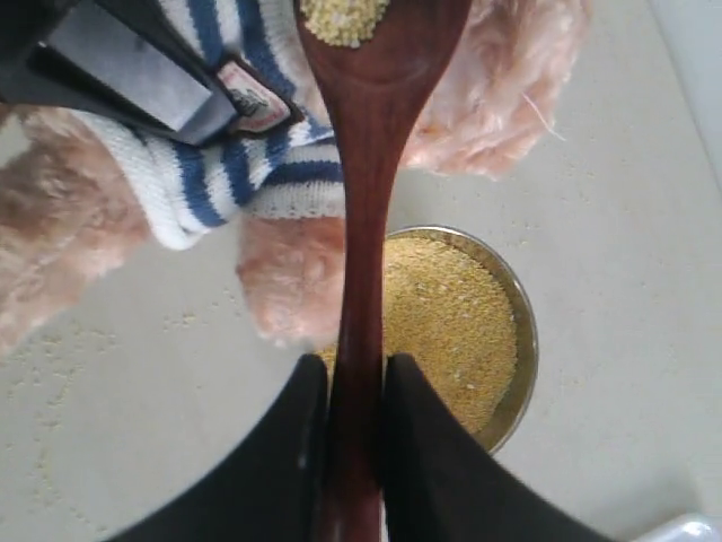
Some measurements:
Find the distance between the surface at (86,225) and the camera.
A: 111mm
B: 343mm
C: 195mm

C: 195mm

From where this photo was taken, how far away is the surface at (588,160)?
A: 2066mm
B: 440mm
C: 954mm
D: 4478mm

B: 440mm

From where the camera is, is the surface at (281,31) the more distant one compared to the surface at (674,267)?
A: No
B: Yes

A: No

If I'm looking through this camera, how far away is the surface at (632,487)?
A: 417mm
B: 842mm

A: 417mm

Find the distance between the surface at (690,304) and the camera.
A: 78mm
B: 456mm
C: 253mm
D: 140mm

B: 456mm

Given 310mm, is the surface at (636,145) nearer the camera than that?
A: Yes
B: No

B: No

